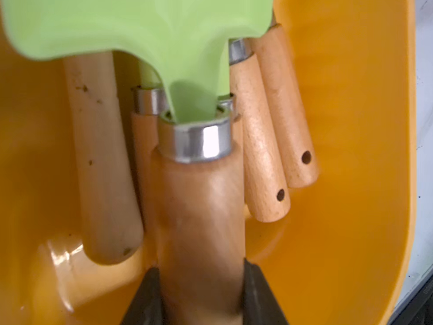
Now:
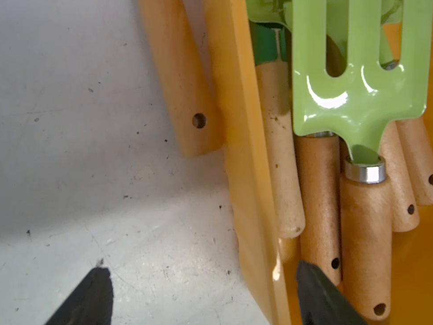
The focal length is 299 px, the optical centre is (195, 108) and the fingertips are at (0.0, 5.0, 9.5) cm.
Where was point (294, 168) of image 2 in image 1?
[124, 167]
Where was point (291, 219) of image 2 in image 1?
[115, 238]
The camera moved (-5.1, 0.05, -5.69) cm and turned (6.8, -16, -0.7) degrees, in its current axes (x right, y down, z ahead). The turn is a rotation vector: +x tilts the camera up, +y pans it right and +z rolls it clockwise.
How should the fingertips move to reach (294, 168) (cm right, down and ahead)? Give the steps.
Same point in image 1: (124, 167)
Lens distortion: small
With the camera's turn undone = (124, 167) rotated by (-6.8, 16, 0.7) degrees = (207, 203)
Disparity in x = 207 - 294 = -87 px
Pixels from centre = 207 - 195 = 12 px
Depth = (focal length * move right - pixels from centre * move ahead) / disparity = (299 * (-5.1) - 12 * (-5.69)) / (-87) = (-1524.9 - (-68.28)) / (-87) = -1456.62 / (-87) = 16.7 cm
Right of the camera ~ 5.5 cm
Down from the camera ~ 3.1 cm
From the fingertips = (right, down, depth) - fingertips = (5.5, 3.1, 16.7) - (0.0, 5.0, 9.5) = (5.5, -1.9, 7.2) cm
Is that point where the fingertips would close? no
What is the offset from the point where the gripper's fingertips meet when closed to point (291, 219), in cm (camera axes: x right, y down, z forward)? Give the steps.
Same point in image 1: (115, 238)
Lens distortion: small
With the camera's turn undone = (115, 238) rotated by (-6.8, 16, 0.7) degrees = (196, 277)
Disparity in x = 196 - 291 = -95 px
Pixels from centre = 196 - 195 = 1 px
Depth = (focal length * move right - pixels from centre * move ahead) / disparity = (299 * (-5.1) - 1 * (-5.69)) / (-95) = (-1524.9 - (-5.69)) / (-95) = -1519.21 / (-95) = 16.0 cm
Right of the camera ~ 5.1 cm
Down from the camera ~ 5.5 cm
From the fingertips = (right, down, depth) - fingertips = (5.1, 5.5, 16.0) - (0.0, 5.0, 9.5) = (5.1, 0.5, 6.5) cm
Is that point where the fingertips would close? no
